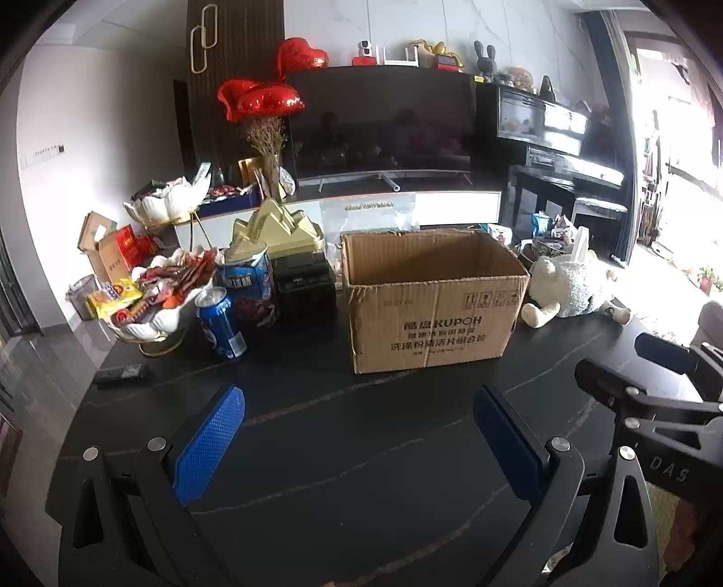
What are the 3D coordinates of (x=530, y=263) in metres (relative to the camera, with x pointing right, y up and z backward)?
(0.445, 0.111, -0.612)

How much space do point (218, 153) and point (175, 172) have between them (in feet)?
6.16

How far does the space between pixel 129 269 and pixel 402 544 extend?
8.559 ft

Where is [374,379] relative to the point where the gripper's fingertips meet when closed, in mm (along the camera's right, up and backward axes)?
(24, -67, -253)

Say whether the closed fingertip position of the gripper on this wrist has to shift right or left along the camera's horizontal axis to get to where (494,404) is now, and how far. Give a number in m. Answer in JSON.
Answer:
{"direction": "right", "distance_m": 0.052}

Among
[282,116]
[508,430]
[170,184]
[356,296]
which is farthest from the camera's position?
[282,116]

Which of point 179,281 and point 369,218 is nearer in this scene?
point 179,281

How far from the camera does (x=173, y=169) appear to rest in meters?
2.57

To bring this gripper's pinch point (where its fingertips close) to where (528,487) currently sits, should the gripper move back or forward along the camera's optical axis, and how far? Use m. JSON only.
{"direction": "back", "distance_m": 0.072}

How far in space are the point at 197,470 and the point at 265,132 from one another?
1677mm

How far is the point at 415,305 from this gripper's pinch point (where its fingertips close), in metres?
0.20

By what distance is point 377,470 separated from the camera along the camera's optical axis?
27.3cm

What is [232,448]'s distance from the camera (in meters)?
0.29

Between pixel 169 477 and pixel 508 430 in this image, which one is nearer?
pixel 169 477

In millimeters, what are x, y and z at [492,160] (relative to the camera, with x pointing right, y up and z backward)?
(877, 955, -1473)

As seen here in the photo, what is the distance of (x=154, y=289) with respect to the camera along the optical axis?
1.314 ft

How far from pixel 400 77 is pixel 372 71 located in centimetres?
16.9

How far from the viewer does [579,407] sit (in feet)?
0.95

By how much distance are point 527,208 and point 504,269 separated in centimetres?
196.2

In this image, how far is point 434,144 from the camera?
4.970 feet

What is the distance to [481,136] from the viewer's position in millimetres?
1483

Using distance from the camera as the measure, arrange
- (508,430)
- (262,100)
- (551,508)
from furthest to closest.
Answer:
1. (262,100)
2. (508,430)
3. (551,508)

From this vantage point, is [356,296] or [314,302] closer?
[356,296]

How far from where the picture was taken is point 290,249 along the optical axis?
534 millimetres

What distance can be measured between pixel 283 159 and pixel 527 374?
1.62 m

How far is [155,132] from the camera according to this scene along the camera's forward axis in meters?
2.08

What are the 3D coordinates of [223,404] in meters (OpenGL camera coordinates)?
(-0.052, -0.038, -0.095)
